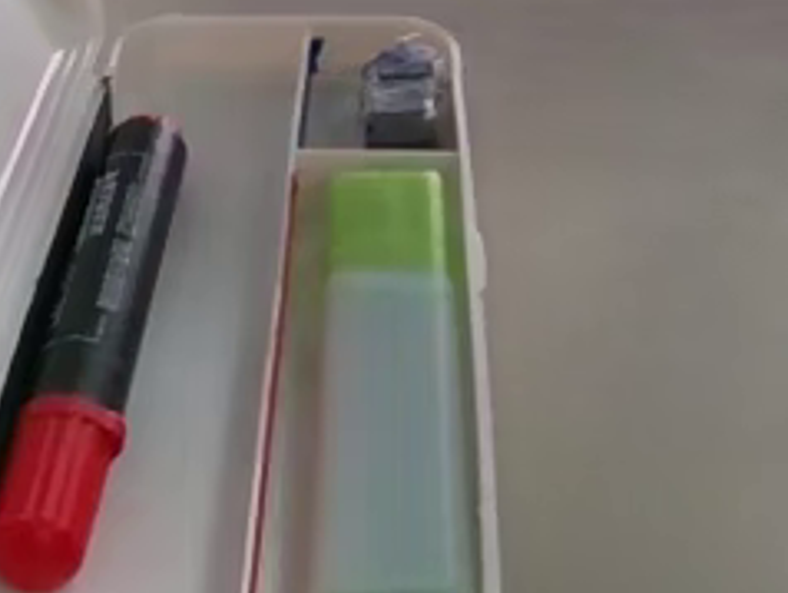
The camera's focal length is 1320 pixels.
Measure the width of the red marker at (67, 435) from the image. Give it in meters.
Roughly 0.015 m

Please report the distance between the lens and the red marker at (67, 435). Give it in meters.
Roughly 0.218 m

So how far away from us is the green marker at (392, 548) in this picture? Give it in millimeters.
Roughly 205 mm

